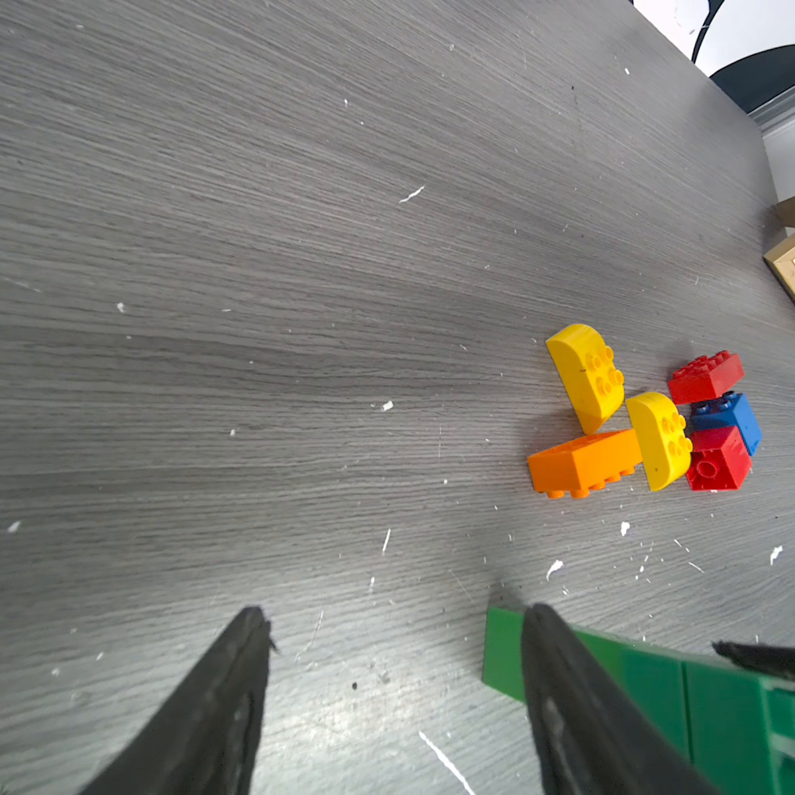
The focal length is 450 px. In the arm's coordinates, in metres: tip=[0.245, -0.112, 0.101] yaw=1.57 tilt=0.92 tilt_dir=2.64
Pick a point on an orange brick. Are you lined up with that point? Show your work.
Orange brick: pixel (583, 460)
Spot straight below the gripper: (261, 591)
Error right in the image ~ 0.154 m
Error up in the image ~ 0.053 m
Image right, in the arm's axes = (cos(yaw), sin(yaw)) = (cos(1.57), sin(1.57)) = (0.001, 1.000)
Image up, in the arm's axes = (-sin(yaw), cos(yaw)) = (-1.000, 0.001)
Move = error right * image right + error up * image up = 0.154 * (0.001, 1.000) + 0.053 * (-1.000, 0.001) = (-0.053, 0.154) m
Goal = tip + move = (0.245, -0.112) + (-0.053, 0.154) = (0.192, 0.042) m
Length of the move = sqrt((-0.053)**2 + 0.154**2) = 0.163 m
Lined up (within 0.02 m)? 0.163 >= 0.02, so no
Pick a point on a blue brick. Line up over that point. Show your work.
Blue brick: pixel (731, 418)
Spot straight below the gripper: (261, 591)
Error right in the image ~ 0.353 m
Error up in the image ~ 0.100 m
Image right, in the arm's axes = (cos(yaw), sin(yaw)) = (cos(1.57), sin(1.57)) = (0.001, 1.000)
Image up, in the arm's axes = (-sin(yaw), cos(yaw)) = (-1.000, 0.001)
Move = error right * image right + error up * image up = 0.353 * (0.001, 1.000) + 0.100 * (-1.000, 0.001) = (-0.100, 0.353) m
Goal = tip + move = (0.245, -0.112) + (-0.100, 0.353) = (0.145, 0.241) m
Length of the move = sqrt((-0.100)**2 + 0.353**2) = 0.367 m
Lined up to begin with (within 0.02 m)? 0.367 >= 0.02, so no
